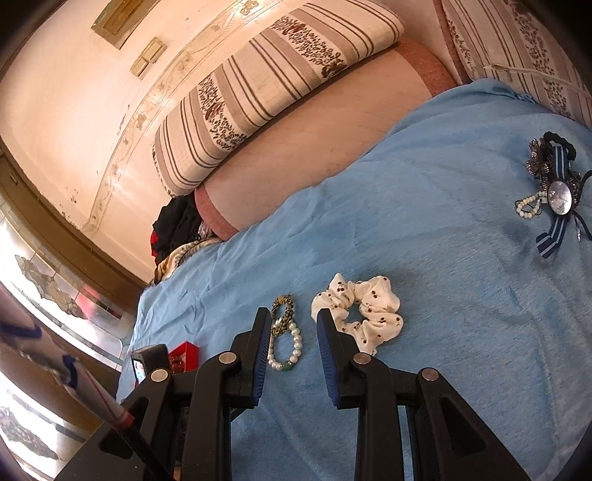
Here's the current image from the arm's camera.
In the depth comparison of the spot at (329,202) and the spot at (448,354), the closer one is the spot at (448,354).
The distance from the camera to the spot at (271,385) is 25 centimeters.
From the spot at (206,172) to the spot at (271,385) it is 51 centimeters.
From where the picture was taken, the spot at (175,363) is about 37 centimeters away.
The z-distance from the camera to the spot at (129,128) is 66 centimeters.
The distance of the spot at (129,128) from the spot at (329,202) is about 90 centimeters.
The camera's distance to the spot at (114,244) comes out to 110 centimeters.
